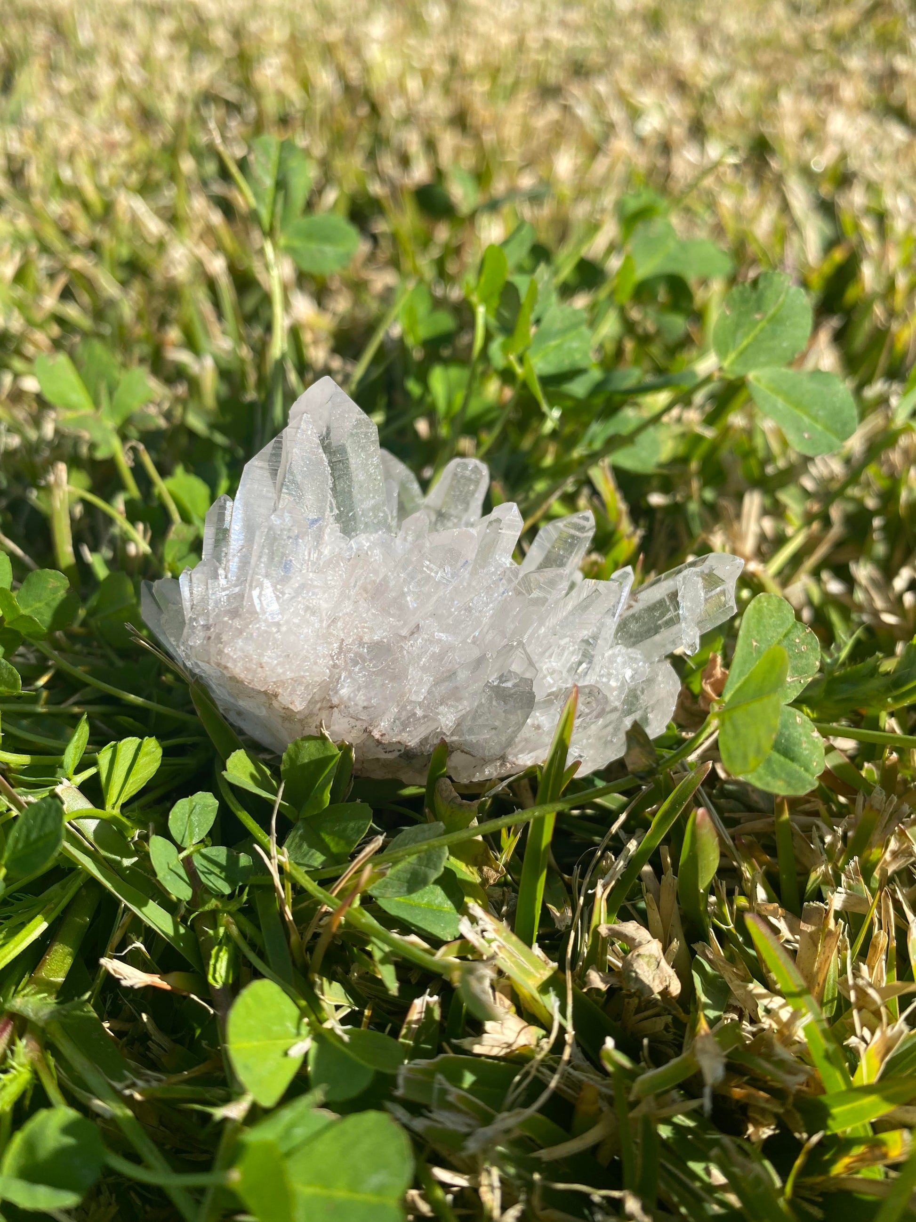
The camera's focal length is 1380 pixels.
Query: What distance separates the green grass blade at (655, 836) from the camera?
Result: approximately 17.4 centimetres
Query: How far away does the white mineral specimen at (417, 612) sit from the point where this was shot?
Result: approximately 17.4 centimetres
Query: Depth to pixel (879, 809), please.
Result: approximately 18.1 centimetres
